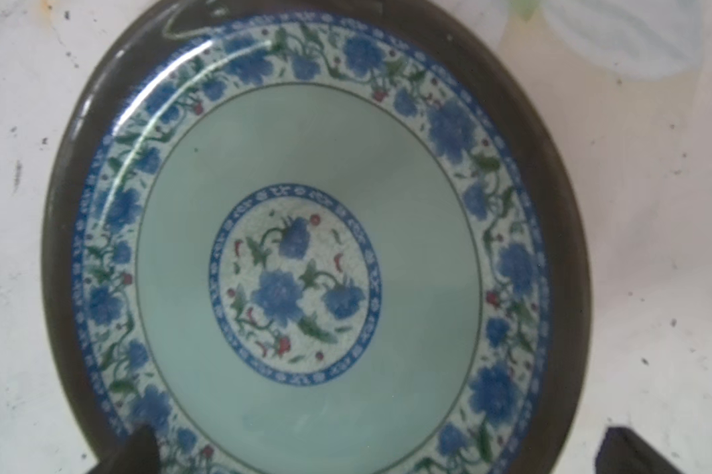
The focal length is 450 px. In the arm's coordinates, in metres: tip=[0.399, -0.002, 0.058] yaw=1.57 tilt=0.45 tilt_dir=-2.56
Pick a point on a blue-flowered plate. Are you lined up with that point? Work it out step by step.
Blue-flowered plate: pixel (319, 266)
Spot straight below the gripper: (400, 389)
Offset right in the image: about -0.023 m
Offset up in the image: about 0.029 m
Image right, in the arm's axes = (cos(yaw), sin(yaw)) = (cos(1.57), sin(1.57)) = (0.001, 1.000)
Image up, in the arm's axes = (-sin(yaw), cos(yaw)) = (-1.000, 0.001)
Move = offset right * image right + offset up * image up = -0.023 * (0.001, 1.000) + 0.029 * (-1.000, 0.001) = (-0.029, -0.023) m
Target = tip + move = (0.399, -0.002) + (-0.029, -0.023) = (0.370, -0.025) m
Length of the move = sqrt((-0.029)^2 + (-0.023)^2) = 0.037 m
Lined up (within 0.02 m)? 0.037 >= 0.02, so no
